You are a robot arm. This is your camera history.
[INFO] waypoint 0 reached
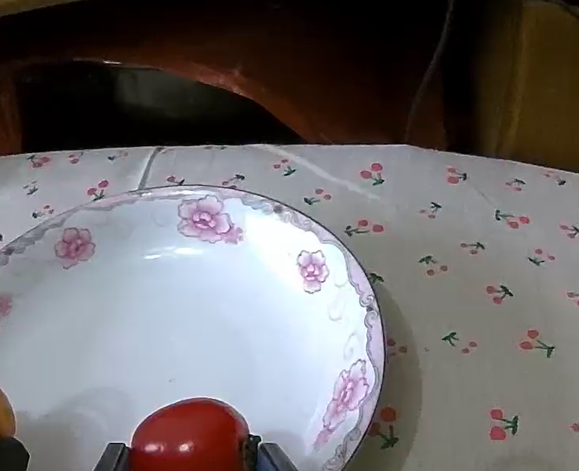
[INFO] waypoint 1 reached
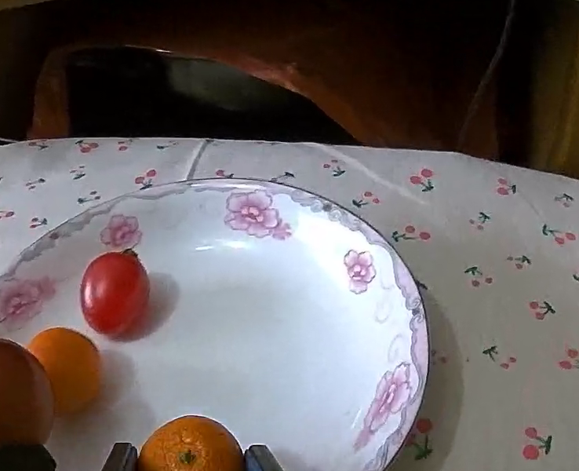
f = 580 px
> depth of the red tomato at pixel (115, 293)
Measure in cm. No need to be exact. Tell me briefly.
Roughly 23 centimetres.
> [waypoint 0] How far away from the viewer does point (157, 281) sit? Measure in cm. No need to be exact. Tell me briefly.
Maybe 26 centimetres.
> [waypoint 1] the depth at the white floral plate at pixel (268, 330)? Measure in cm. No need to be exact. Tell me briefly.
24 centimetres.
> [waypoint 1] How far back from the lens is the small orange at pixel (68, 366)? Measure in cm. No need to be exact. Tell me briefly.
Somewhere near 20 centimetres.
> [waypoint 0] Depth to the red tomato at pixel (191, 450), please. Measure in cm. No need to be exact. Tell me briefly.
Estimated at 13 centimetres.
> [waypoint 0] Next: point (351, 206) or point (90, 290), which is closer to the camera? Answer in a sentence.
That's point (90, 290).
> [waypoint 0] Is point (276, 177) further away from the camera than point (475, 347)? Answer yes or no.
yes
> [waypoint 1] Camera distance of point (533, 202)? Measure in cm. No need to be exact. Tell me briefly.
Around 30 centimetres.
